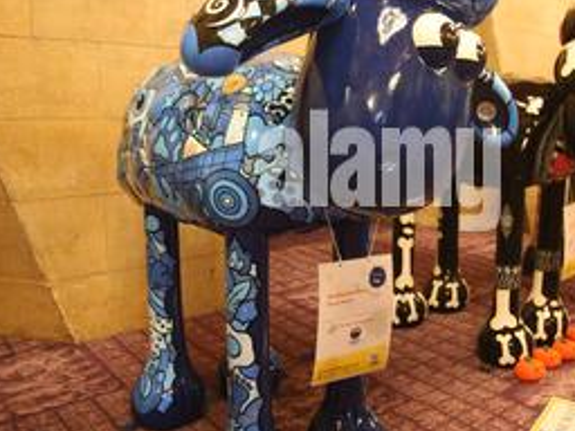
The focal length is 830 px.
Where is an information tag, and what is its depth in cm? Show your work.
Position in the image: (353, 317)
Edge pixels: (340, 378), (367, 259)
Apparent size = sqrt((367 - 340)**2 + (378 - 259)**2) = 122 px
Physical size ~ 29.6 cm
Depth = focal length * physical size / apparent size = 830 * 29.6 / 122 = 201.4 cm
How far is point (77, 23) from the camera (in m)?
2.92
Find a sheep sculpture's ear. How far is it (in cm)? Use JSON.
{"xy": [257, 19], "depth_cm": 158.6}
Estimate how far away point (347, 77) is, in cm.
172.9
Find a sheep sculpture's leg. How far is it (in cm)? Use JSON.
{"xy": [250, 391], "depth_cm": 196.8}
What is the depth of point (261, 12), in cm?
159.5
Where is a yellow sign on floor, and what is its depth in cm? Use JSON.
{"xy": [573, 427], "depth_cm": 240.1}
